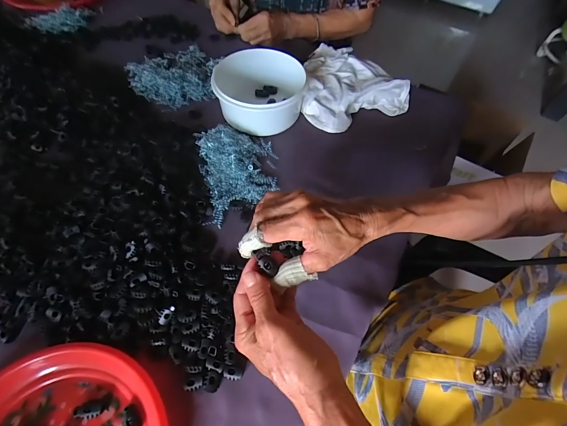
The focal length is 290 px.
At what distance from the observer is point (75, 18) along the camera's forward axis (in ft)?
2.285

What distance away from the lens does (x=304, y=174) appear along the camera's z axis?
0.506 m

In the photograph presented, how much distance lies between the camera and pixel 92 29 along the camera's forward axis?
2.245 feet

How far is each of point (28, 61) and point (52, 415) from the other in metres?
0.611

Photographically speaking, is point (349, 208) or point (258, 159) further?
point (258, 159)

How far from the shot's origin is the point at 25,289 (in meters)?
0.354

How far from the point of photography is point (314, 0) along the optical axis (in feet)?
2.190

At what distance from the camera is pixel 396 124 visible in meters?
0.575

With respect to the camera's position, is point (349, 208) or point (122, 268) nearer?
point (349, 208)

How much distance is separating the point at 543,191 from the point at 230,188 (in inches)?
15.09

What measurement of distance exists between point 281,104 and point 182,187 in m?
0.203

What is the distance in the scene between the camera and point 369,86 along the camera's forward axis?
557 mm

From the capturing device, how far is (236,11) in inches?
26.56

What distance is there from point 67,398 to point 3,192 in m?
0.328

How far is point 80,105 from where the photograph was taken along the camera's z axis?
1.724ft

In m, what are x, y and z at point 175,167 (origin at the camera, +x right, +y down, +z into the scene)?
(-0.162, -0.069, 0.439)

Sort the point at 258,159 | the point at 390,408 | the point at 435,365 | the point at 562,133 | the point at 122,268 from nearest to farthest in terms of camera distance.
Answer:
1. the point at 435,365
2. the point at 390,408
3. the point at 122,268
4. the point at 258,159
5. the point at 562,133

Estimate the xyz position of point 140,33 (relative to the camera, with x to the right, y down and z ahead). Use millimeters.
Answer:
(-337, -423, 692)

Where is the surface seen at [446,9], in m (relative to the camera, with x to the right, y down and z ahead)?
(1.044, -1.303, 1.887)

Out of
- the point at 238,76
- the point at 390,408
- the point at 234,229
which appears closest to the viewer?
the point at 390,408

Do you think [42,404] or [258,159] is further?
[258,159]

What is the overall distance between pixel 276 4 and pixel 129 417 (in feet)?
2.738

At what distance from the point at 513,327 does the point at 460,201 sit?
0.437 ft
